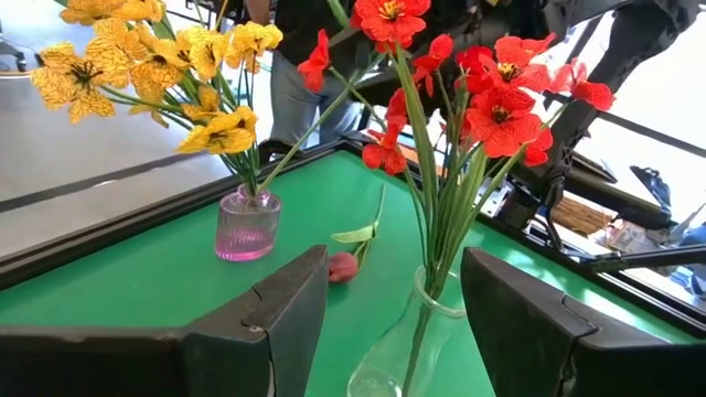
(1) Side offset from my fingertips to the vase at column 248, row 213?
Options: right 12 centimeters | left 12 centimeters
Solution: left 12 centimeters
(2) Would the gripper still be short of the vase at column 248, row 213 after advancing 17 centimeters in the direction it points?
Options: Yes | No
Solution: Yes
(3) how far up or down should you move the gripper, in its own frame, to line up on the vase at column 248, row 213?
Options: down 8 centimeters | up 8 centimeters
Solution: down 8 centimeters
